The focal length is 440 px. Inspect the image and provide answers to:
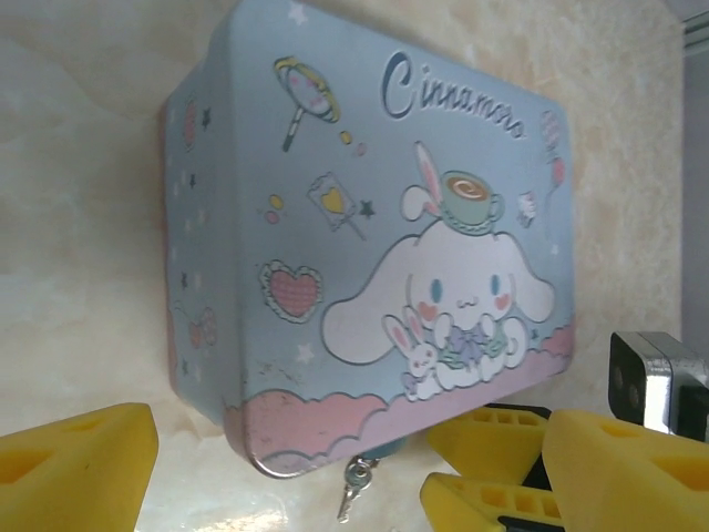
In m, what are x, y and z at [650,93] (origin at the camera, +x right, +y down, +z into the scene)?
(0.346, -0.200, 0.491)

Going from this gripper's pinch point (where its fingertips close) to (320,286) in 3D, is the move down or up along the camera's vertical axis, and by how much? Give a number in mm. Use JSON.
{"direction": "up", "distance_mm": 30}

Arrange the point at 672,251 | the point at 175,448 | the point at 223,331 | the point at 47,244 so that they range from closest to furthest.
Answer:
the point at 223,331 → the point at 47,244 → the point at 175,448 → the point at 672,251

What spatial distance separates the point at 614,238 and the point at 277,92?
41.7 centimetres

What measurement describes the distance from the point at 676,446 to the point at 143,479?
0.332ft

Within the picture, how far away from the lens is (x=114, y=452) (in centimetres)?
7.9

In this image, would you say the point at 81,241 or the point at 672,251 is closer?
the point at 81,241

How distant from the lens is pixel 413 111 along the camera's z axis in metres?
0.14

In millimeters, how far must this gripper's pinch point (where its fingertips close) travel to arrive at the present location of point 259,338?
33

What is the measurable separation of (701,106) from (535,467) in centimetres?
64.7

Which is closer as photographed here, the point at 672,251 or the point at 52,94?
the point at 52,94

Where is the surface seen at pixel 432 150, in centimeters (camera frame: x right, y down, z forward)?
(2.9, -4.1, 14.9)

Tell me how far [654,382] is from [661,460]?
0.13 metres

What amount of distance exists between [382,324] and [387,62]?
82 millimetres

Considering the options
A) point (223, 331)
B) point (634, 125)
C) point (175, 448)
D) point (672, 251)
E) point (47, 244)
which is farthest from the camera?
point (672, 251)

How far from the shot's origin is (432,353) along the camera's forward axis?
0.489ft

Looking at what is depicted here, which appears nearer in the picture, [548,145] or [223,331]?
[223,331]

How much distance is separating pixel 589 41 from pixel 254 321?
0.44 m

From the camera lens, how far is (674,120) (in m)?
0.54

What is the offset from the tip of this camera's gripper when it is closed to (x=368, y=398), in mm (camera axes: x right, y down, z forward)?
(6, 5, 38)

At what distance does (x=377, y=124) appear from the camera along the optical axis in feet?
0.44

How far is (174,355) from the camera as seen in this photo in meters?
0.17

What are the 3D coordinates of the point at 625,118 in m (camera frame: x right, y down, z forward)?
(0.287, -0.156, 0.445)

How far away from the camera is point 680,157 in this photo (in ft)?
1.81

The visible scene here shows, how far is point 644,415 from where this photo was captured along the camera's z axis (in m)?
0.18

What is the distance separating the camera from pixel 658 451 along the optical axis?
0.07m

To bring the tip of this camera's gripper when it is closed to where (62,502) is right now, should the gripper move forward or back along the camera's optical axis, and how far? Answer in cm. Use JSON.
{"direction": "back", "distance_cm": 2.8}
